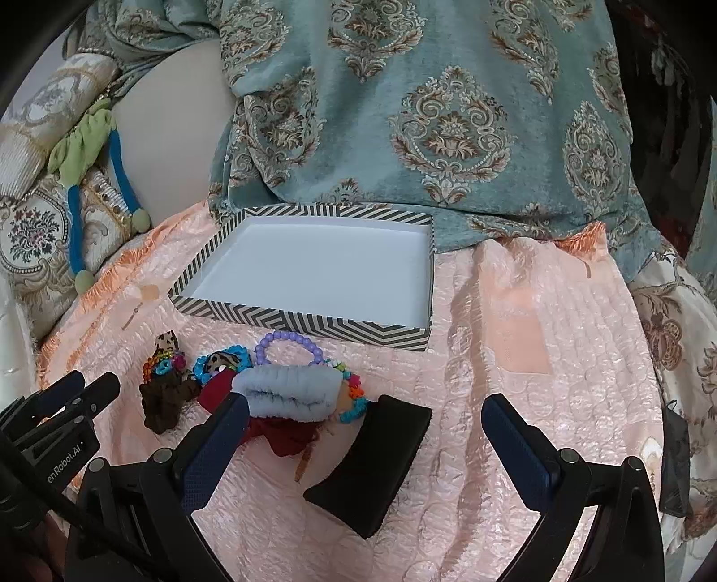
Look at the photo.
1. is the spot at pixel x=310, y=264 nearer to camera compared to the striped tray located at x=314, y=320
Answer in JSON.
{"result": false}
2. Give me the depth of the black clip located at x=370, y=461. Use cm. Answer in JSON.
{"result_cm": 17.2}
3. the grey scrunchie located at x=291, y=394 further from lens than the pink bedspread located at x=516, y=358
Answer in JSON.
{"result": false}
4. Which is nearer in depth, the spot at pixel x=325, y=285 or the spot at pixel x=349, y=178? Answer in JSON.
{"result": "spot at pixel x=325, y=285"}
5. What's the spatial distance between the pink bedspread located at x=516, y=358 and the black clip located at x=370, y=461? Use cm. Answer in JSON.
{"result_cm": 18.5}
